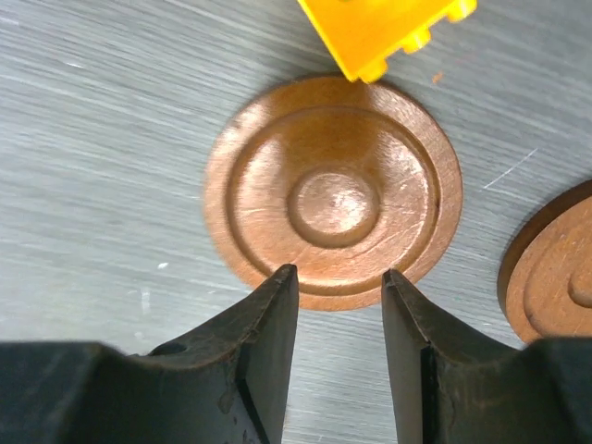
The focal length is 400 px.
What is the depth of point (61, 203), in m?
0.17
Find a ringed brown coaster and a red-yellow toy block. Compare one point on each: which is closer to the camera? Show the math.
Ringed brown coaster: pixel (333, 185), depth ≈ 17.0 cm
Red-yellow toy block: pixel (366, 28), depth ≈ 11.7 cm
Compare the depths: 11.7 < 17.0
Closer: red-yellow toy block
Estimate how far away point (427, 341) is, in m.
0.08
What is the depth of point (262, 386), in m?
0.09
